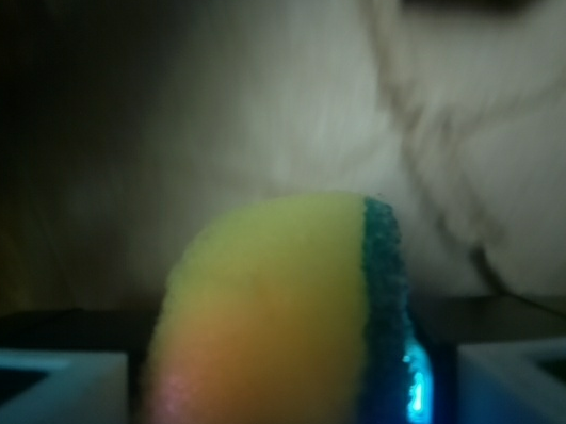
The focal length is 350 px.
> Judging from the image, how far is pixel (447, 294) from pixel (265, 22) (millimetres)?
63 millimetres
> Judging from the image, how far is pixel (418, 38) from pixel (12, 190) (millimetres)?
96 millimetres
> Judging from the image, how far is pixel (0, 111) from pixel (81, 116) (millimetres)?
23 millimetres
